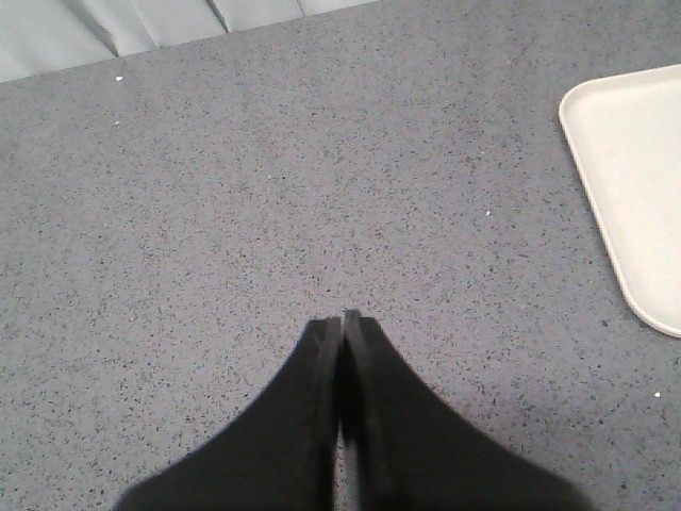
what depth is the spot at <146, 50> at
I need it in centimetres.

62 cm.

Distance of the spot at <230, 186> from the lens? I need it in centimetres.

47 cm.

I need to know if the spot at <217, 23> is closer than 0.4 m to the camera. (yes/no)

No.

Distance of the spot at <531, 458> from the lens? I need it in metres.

0.30 m.

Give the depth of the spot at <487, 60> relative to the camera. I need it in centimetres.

48 cm.

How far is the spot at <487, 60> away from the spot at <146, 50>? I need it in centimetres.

39 cm.

